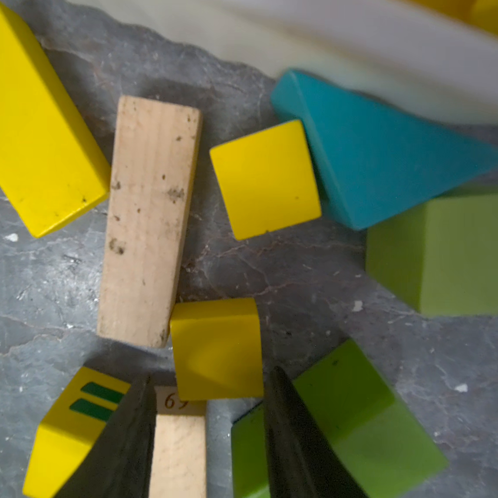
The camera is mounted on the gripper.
the cube width (real) ... 0.024 m
farther one between the teal wedge and the tan plank ... the tan plank
the bar distance from viewpoint ... 0.089 m
